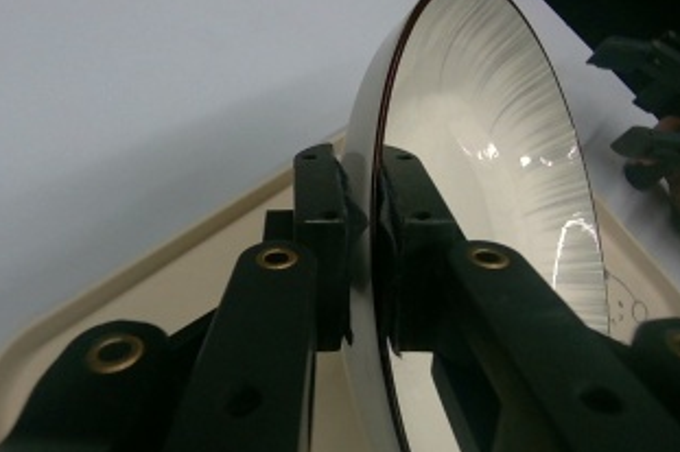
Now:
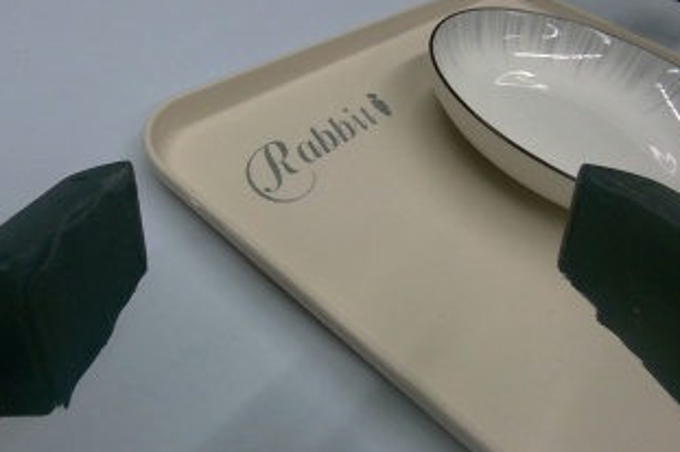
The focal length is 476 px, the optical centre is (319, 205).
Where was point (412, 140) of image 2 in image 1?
hidden
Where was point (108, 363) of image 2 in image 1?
out of view
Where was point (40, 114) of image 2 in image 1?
out of view
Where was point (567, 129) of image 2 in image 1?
hidden
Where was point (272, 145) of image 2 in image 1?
hidden
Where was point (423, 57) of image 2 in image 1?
hidden
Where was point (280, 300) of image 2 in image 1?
out of view
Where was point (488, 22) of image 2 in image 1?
hidden
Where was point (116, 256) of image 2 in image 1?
on the gripper
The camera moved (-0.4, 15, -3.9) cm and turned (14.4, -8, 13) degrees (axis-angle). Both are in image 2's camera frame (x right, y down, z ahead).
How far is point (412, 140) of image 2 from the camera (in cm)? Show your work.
Same point in image 1: hidden, so can't triangulate
Depth by eye: about 23.6 cm
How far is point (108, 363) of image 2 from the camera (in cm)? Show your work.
Same point in image 1: out of view, so can't triangulate
Depth by eye: about 13.4 cm
